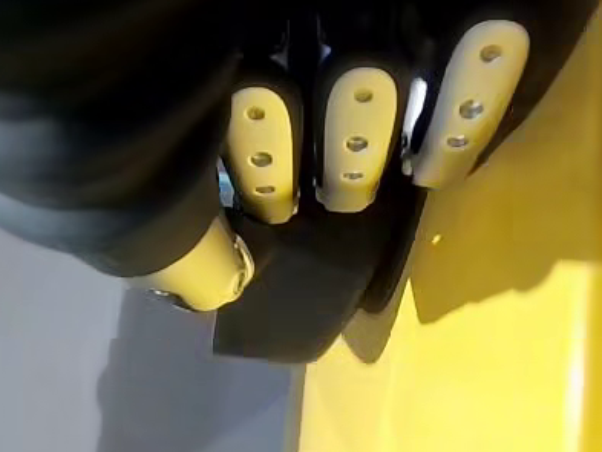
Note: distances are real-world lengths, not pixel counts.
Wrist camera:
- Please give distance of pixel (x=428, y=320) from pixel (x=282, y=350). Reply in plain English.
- 2.1 inches
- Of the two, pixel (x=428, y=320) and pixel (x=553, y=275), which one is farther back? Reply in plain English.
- Pixel (x=428, y=320), by depth.
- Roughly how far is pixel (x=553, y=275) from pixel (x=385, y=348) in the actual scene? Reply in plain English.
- It's about 3.3 inches.
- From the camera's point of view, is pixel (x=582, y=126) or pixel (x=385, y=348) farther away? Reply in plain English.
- My answer is pixel (x=385, y=348).
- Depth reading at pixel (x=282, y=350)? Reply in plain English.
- 6.4 inches, roughly.
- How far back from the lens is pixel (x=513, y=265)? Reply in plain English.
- The depth is 4.1 inches.
